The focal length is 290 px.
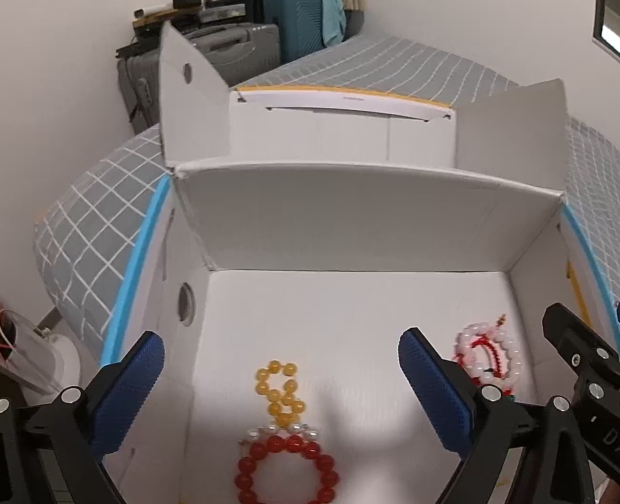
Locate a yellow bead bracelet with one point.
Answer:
[279,392]

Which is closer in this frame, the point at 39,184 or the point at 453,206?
the point at 453,206

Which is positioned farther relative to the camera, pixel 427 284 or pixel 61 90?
pixel 61 90

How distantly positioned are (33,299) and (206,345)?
3.018 ft

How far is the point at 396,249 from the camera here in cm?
24.5

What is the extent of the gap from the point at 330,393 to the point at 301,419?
0.030 metres

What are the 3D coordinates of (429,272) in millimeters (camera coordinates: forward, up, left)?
(276, -20, -121)

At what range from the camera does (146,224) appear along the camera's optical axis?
0.142 m

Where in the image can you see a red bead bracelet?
[287, 482]

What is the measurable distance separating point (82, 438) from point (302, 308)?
21.2 centimetres

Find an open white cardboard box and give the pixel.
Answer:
(358, 228)

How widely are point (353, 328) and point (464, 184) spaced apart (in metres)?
0.145

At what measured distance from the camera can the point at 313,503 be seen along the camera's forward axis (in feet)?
0.488

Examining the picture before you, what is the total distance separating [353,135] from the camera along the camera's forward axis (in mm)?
385

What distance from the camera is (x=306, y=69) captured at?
0.677 metres

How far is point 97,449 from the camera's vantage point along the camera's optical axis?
0.152ft

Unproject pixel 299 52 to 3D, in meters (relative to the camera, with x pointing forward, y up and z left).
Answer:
(0.809, 0.664, 0.018)

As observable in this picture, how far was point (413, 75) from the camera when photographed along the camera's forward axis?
2.428ft

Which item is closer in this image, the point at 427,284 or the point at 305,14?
the point at 427,284

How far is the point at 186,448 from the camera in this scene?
17.0 cm
